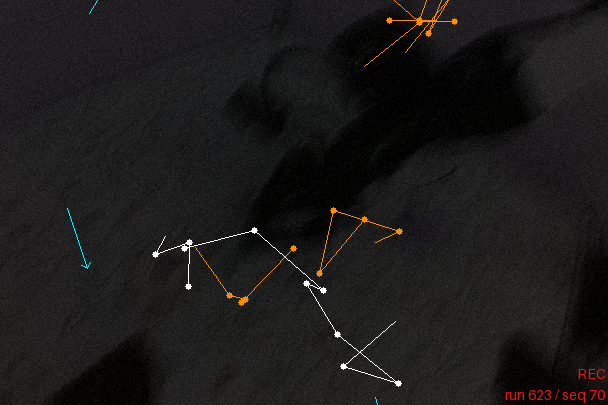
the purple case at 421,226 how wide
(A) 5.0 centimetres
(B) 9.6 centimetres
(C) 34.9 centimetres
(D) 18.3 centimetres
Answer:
A
